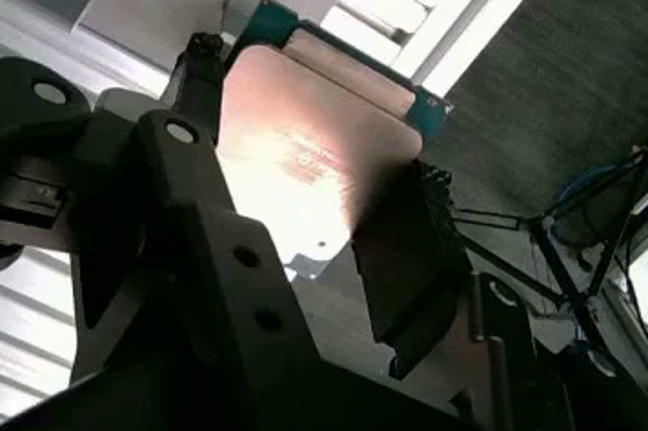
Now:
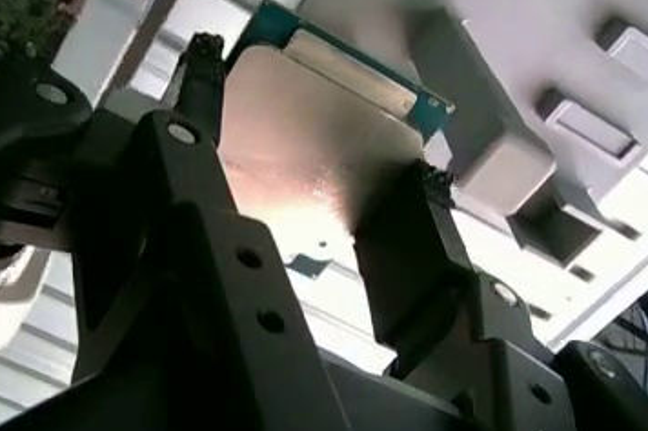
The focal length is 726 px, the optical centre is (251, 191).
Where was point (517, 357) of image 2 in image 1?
on the gripper
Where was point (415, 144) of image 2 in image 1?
moved
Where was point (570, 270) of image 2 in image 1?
hidden
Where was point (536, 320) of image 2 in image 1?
hidden
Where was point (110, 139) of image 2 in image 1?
on the gripper
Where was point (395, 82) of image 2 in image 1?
moved
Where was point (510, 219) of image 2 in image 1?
hidden
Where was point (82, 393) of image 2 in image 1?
on the gripper
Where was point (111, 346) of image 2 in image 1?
on the gripper
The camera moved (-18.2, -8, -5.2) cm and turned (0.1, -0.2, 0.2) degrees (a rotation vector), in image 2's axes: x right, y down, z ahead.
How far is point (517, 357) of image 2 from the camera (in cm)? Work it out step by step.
Match in image 1: it moves with the camera, so can't triangulate
Depth by eye ≈ 9.8 cm
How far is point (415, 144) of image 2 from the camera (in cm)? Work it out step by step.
Match in image 1: it moved, so can't triangulate
Depth by eye ≈ 14.5 cm
